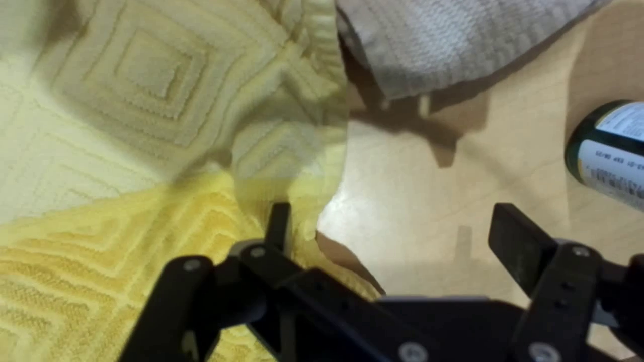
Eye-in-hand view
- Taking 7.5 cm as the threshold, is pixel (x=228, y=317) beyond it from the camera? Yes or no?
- Yes.
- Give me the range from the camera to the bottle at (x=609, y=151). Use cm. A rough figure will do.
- About 17 cm.
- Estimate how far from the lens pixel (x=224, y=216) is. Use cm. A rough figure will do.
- About 18 cm.
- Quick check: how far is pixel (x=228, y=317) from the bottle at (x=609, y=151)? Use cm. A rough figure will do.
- About 18 cm.
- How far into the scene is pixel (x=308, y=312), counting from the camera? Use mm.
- About 86 mm.
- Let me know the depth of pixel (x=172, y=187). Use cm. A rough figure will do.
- About 17 cm.
